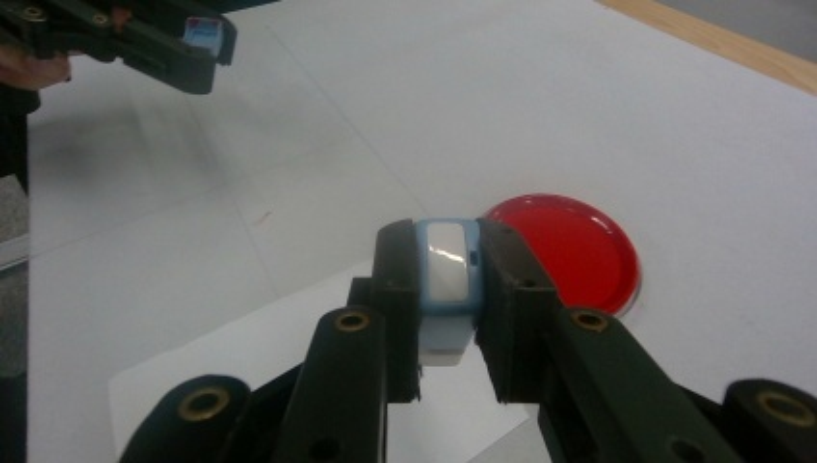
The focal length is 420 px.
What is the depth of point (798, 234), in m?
0.22
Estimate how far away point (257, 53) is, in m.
0.36
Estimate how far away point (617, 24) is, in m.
0.38
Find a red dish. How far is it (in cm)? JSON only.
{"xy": [580, 244], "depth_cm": 20.5}
